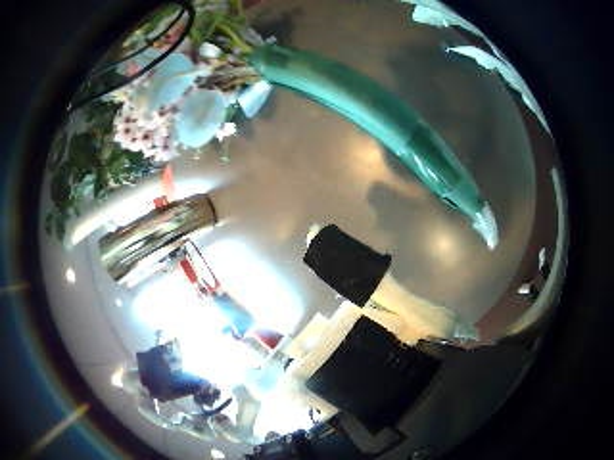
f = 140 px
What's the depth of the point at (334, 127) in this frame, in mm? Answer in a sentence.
The point at (334, 127) lies at roughly 122 millimeters from the camera.
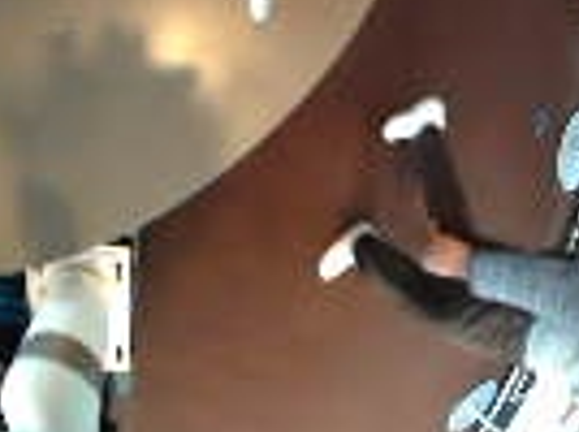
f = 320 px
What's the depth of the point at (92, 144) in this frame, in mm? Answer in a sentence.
The point at (92, 144) lies at roughly 278 millimeters from the camera.
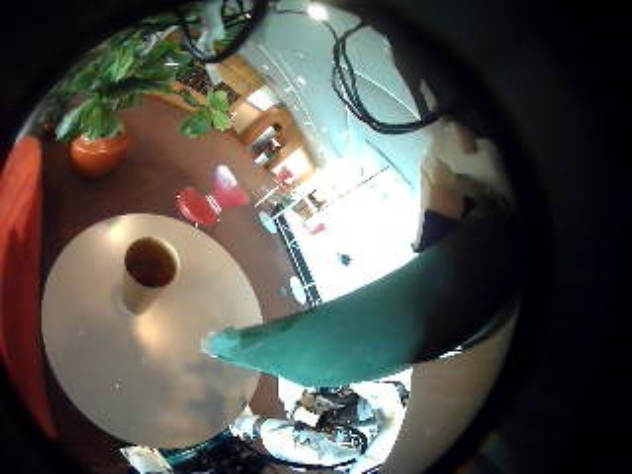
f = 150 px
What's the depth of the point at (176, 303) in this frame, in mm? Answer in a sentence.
The point at (176, 303) lies at roughly 477 millimeters from the camera.
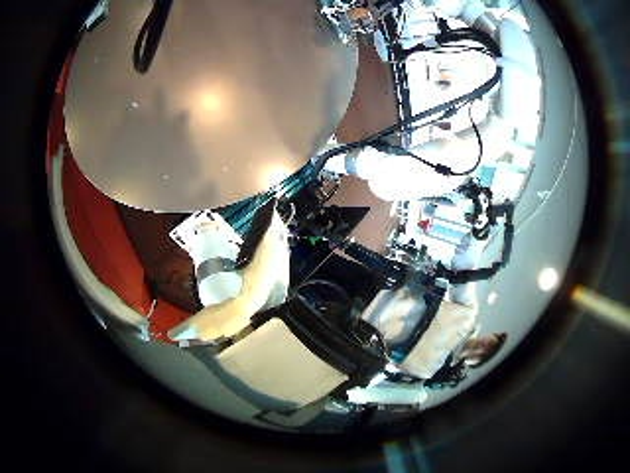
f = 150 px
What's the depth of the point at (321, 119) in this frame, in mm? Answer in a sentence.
The point at (321, 119) lies at roughly 404 millimeters from the camera.
